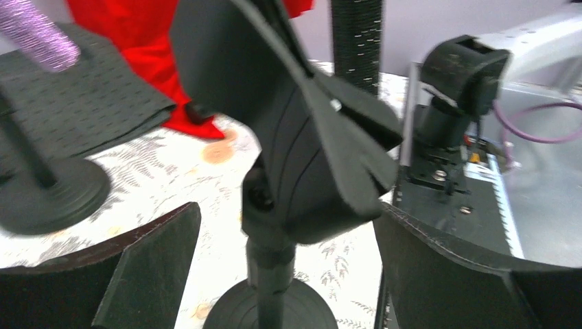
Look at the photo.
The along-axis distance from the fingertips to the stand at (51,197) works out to 93 millimetres.
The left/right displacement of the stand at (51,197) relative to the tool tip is 253 millimetres to the left.
